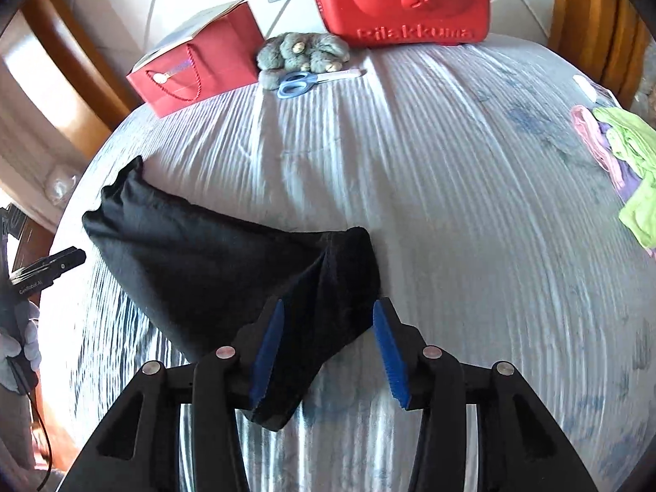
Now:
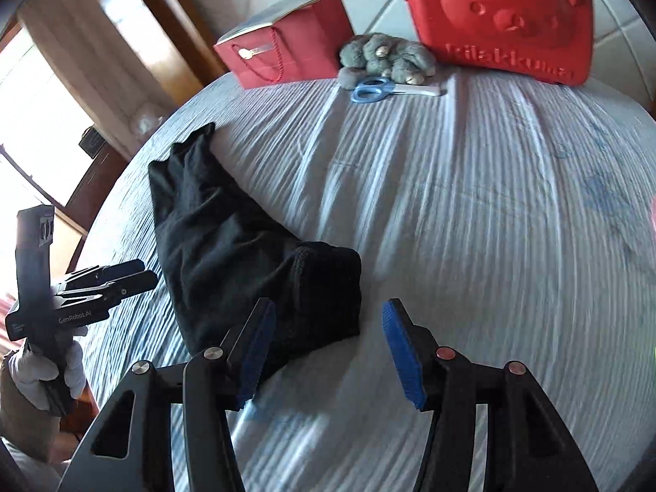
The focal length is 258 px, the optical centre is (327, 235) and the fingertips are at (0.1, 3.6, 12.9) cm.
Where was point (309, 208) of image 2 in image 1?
[279, 200]
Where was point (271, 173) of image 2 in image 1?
[222, 181]
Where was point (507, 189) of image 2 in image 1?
[449, 134]
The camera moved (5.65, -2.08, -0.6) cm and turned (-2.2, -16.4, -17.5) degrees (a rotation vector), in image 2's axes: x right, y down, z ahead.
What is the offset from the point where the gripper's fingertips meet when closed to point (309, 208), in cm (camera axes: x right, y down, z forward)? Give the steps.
Same point in image 1: (279, 200)
Lens distortion: small
Corrected for the turn = (279, 200) rotated by (2.2, 16.4, 17.5) degrees = (367, 189)
Disparity in x = 367 - 309 = 58 px
Pixels from centre = 367 - 327 = 40 px
Depth = (focal length · move right - pixels from centre · move ahead) / disparity = (258 · 5.65 - 40 · (-0.6)) / 58 = (1457.7 - (-24)) / 58 = 1481.7 / 58 = 25.5 cm
Right of the camera = (x - centre x) · depth / focal length = (309 - 327) · 25.5 / 258 = -1.8 cm
Down from the camera = (y - centre y) · depth / focal length = (208 - 235) · 25.5 / 258 = -2.7 cm
Offset = (right, down, depth) - fingertips = (-1.8, -2.7, 25.5) - (0.1, 3.6, 12.9) = (-1.9, -6.3, 12.6) cm
Would closing now pinch that exact spot? no
